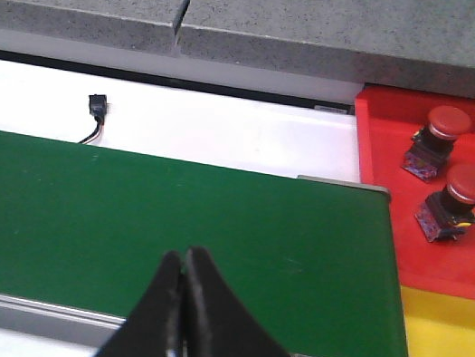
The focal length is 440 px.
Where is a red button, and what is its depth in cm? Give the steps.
Location: (461, 173)
Edge pixels: (460, 164), (460, 201)
Size in pixels = 201 - 164 = 37 px
Real size ≈ 3.2 cm
Distance from the camera = focal length · real size / size in pixels = 440 · 3.2 / 37 = 38.1 cm
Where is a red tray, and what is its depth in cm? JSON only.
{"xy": [391, 114], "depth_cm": 51.9}
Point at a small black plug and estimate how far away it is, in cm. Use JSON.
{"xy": [98, 101], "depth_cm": 52.4}
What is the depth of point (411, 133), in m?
0.516
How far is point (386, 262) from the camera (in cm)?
33.5
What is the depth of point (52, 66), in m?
0.587
